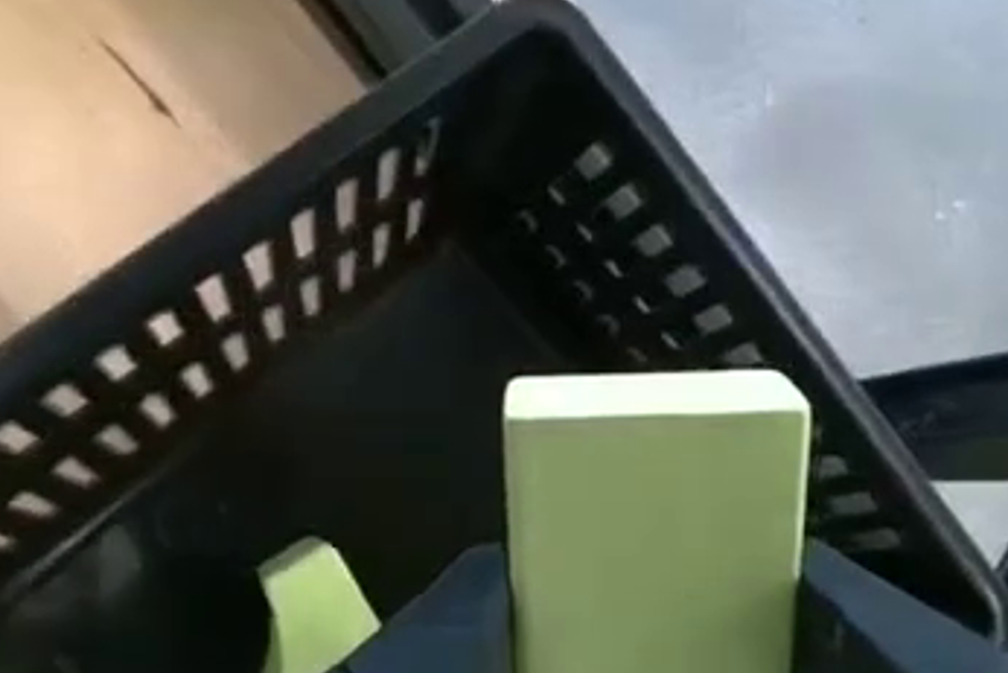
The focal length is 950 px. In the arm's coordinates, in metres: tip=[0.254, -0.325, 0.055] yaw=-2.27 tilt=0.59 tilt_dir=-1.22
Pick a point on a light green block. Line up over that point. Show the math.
Light green block: pixel (654, 461)
Spot straight below the gripper: (651, 584)
Error right in the image ≈ -0.008 m
Error up in the image ≈ 0.011 m
Image right, in the arm's axes = (cos(yaw), sin(yaw)) = (cos(-2.27), sin(-2.27)) = (-0.644, -0.765)
Image up, in the arm's axes = (-sin(yaw), cos(yaw)) = (0.765, -0.644)
Move = error right · image right + error up · image up = -0.008 · (-0.644, -0.765) + 0.011 · (0.765, -0.644) = (0.014, -0.001) m
Target = tip + move = (0.254, -0.325) + (0.014, -0.001) = (0.268, -0.326) m
Length of the move = √(0.014² + (-0.001)²) = 0.014 m
Lined up to begin with (within 0.02 m)? 0.014 < 0.02, so yes
